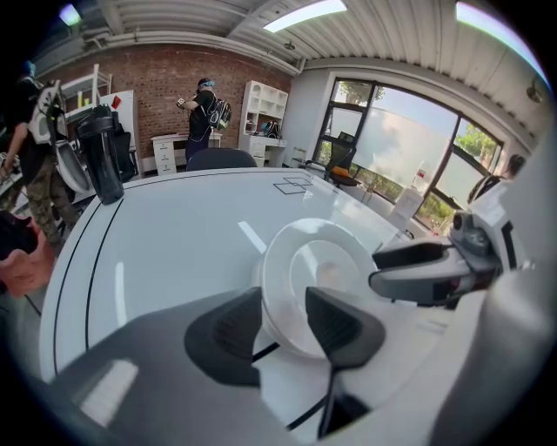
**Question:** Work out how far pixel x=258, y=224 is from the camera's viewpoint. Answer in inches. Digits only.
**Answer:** 9.1

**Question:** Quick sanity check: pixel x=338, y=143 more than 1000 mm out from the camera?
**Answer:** Yes.

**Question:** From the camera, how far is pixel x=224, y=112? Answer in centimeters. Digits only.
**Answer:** 140.2

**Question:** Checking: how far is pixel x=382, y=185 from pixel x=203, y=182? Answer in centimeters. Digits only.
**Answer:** 298.6

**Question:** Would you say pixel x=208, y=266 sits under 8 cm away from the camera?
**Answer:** No.

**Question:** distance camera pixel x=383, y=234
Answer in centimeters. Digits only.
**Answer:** 30.5

